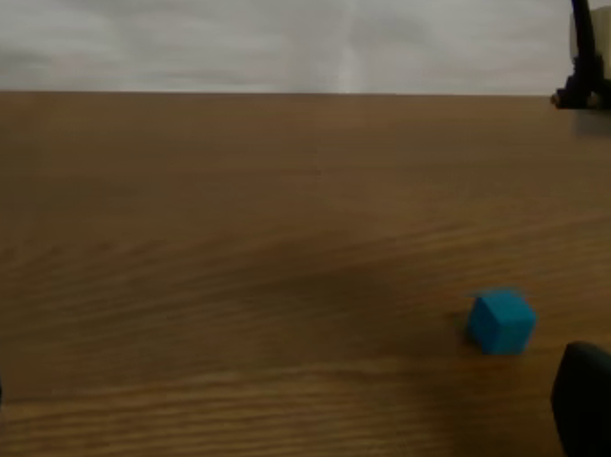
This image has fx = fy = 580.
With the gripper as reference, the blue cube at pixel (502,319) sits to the right.
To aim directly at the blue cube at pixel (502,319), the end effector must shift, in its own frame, down.
